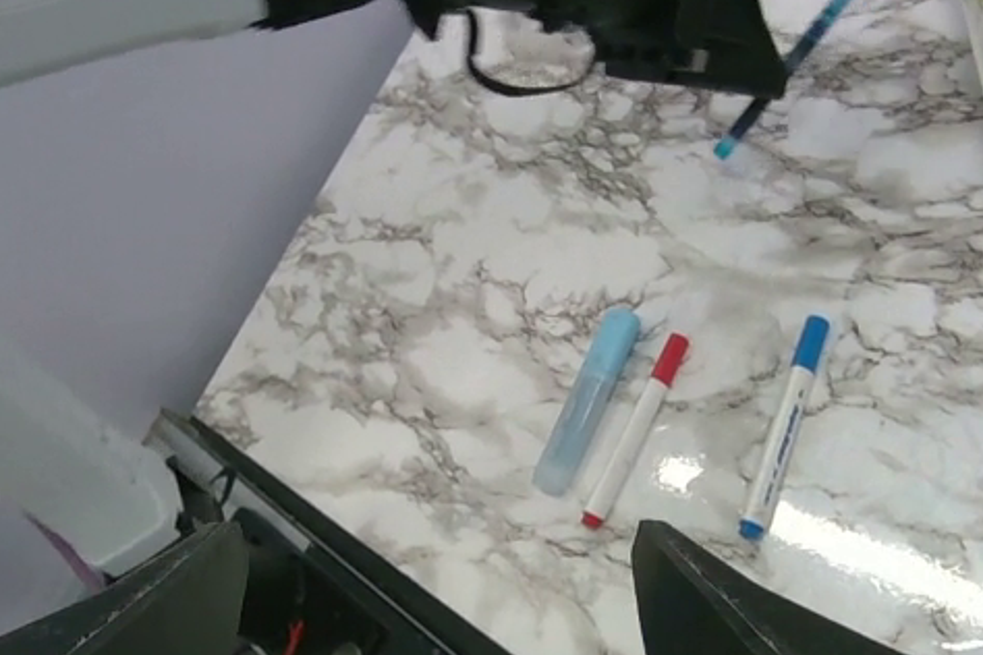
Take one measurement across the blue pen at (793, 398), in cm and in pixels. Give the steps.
Real size ≈ 12.4 cm
Edge pixels: (749, 540), (819, 316)
Size in pixels = √((819 − 749)² + (540 − 316)²) = 235 px
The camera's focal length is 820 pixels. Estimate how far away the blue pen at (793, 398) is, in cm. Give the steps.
Distance from the camera = focal length × real size ÷ size in pixels = 820 × 12.4 ÷ 235 = 43.3 cm
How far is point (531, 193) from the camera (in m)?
0.601
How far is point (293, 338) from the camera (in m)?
0.711
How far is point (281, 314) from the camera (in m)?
0.737
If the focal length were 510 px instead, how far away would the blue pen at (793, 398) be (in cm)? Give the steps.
Distance from the camera = focal length × real size ÷ size in pixels = 510 × 12.4 ÷ 235 = 26.9 cm
